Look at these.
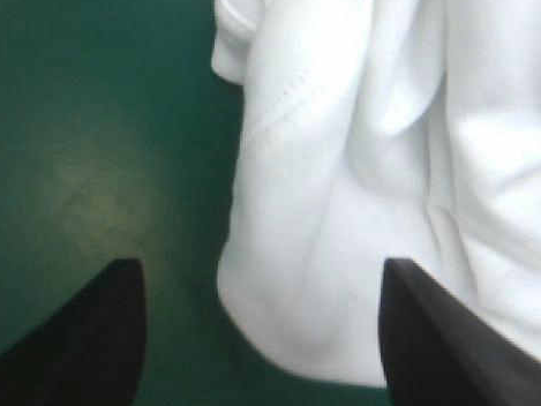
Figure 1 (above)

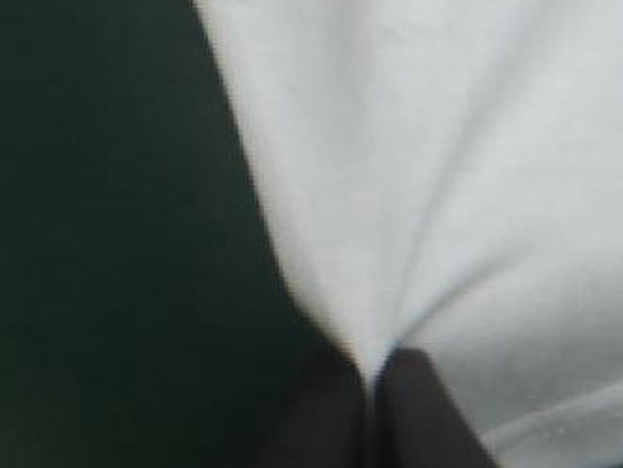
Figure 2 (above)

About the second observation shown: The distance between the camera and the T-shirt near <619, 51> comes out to 20.0 cm.
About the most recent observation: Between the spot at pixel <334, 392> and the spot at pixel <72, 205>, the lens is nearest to the spot at pixel <334, 392>.
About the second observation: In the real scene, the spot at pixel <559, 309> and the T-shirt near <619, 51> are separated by 6.0 cm, point to point.
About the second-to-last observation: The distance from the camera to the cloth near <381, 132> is 14.4 cm.
